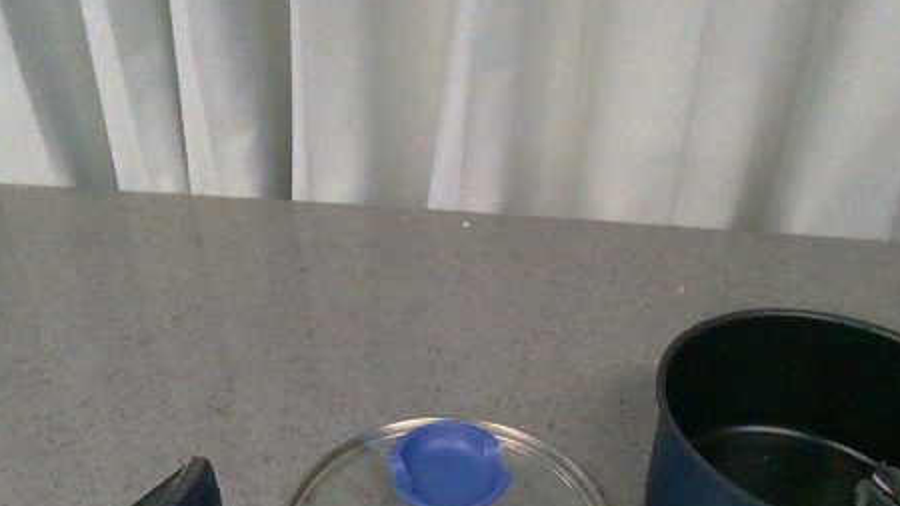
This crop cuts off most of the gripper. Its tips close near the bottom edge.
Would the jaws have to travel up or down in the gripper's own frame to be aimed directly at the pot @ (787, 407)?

down

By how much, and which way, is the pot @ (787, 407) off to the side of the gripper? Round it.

19 cm to the right

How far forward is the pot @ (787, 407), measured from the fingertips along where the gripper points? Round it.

30 cm

